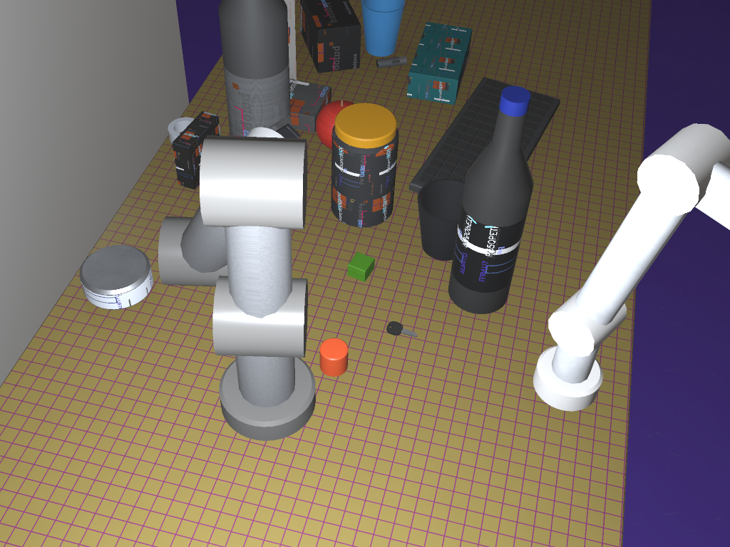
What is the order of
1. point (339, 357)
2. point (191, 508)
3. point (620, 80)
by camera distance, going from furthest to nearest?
point (620, 80), point (339, 357), point (191, 508)

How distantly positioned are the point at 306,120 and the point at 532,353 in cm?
50.7

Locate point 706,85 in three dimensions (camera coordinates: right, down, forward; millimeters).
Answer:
(989, -546, 2547)

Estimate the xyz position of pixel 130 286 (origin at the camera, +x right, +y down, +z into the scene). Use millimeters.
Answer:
(-282, 16, 1059)

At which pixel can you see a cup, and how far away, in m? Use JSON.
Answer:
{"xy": [381, 25], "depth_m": 1.429}

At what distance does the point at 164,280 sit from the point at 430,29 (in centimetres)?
69.7

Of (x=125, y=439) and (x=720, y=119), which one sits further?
(x=720, y=119)

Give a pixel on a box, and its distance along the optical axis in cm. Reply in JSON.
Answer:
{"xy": [331, 34], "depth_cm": 139.4}

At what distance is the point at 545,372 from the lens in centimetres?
99.2

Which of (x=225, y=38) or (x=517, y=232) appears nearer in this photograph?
(x=517, y=232)

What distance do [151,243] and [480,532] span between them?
566 mm

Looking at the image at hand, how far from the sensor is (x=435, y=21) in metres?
1.566

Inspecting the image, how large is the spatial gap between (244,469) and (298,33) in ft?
2.807

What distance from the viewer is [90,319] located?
1065 millimetres

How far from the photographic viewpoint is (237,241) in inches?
31.20

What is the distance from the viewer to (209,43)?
259.9 centimetres

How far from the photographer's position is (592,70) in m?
1.477

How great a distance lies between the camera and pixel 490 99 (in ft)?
4.525

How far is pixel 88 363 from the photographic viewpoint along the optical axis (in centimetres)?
101.9
